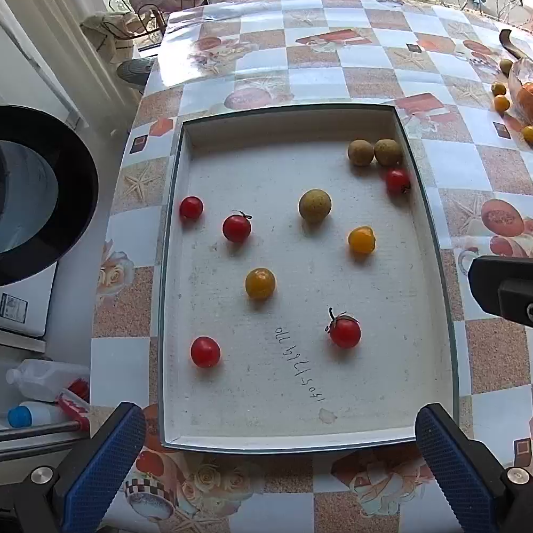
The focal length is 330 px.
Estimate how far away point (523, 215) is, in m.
0.26
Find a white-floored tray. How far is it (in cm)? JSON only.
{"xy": [281, 390], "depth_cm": 24.1}
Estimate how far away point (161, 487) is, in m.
0.23
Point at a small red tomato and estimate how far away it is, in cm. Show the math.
Position in the image: (343, 329)
Edge pixels: (329, 325), (360, 337)
Size in pixels = sqrt((360 - 329)^2 + (337 - 325)^2) = 33 px
Actual size ≈ 2.4 cm
Distance = focal length * actual size / size in pixels = 330 * 2.4 / 33 = 24.0 cm
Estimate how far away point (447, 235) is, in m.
0.26
